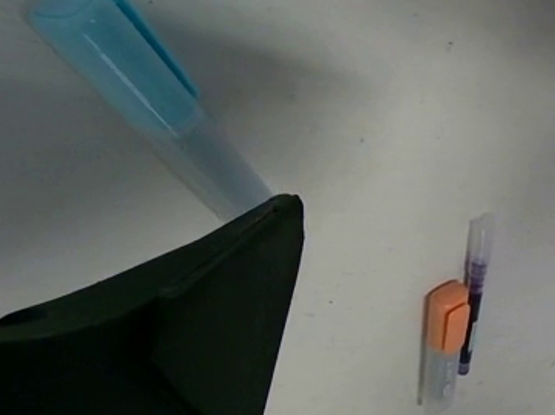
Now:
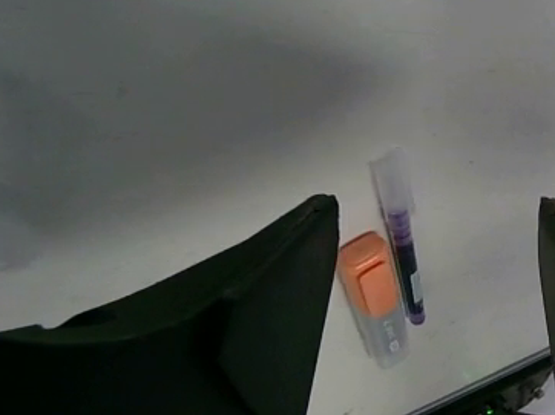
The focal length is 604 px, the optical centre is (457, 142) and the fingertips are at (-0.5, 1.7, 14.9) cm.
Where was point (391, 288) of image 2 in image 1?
[463, 331]
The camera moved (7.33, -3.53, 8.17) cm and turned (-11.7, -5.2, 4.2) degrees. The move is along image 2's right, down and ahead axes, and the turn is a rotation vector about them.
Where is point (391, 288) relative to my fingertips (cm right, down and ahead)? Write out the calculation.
Same point in image 1: (463, 331)
Lens distortion: small
Corrected for the turn = (463, 331) rotated by (11.7, 5.2, -4.2) degrees = (526, 200)
Parallax in x = 526 − 391 = 135 px
Pixels from centre = 526 − 457 = 69 px
Depth = (focal length × move right − pixels from centre × move ahead) / parallax = (604 × 7.33 − 69 × 8.17) / 135 = (4427.32 − 563.73) / 135 = 3863.59 / 135 = 28.6 cm
Right of the camera = (x − centre x) × depth / focal length = (391 − 457) × 28.6 / 604 = -3.1 cm
Down from the camera = (y − centre y) × depth / focal length = (288 − 142) × 28.6 / 604 = 6.9 cm
From the fingertips = (right, down, depth) − fingertips = (-3.1, 6.9, 28.6) − (-0.5, 1.7, 14.9) = (-2.6, 5.2, 13.7) cm
Would the fingertips close on that exact spot? no
